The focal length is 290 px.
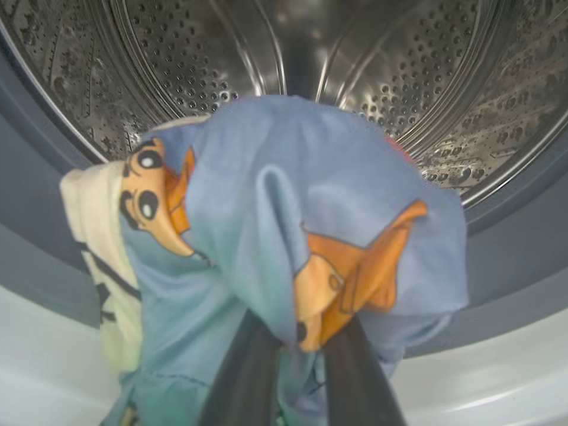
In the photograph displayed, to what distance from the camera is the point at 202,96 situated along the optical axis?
443 mm

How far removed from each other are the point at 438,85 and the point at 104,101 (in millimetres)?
447

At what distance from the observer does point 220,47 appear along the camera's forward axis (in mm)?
405

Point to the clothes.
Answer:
(308, 225)

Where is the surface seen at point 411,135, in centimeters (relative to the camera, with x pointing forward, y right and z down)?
(45.6, 20.4, -12.4)

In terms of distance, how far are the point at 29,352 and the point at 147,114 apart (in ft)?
1.11

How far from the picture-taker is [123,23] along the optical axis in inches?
15.23

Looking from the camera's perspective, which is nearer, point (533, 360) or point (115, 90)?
point (533, 360)

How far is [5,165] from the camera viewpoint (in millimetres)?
148

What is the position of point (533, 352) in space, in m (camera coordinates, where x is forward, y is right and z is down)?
(0.153, 0.147, 0.082)

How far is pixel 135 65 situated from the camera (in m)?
0.41

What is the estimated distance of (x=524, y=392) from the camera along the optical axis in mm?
162

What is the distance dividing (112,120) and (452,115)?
1.491 ft

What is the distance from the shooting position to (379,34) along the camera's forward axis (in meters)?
0.38

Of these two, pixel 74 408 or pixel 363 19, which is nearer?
pixel 74 408

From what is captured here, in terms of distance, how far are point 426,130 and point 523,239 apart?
359 mm

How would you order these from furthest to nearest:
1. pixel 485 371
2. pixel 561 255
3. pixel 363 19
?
1. pixel 363 19
2. pixel 485 371
3. pixel 561 255

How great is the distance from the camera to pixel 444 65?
404 millimetres
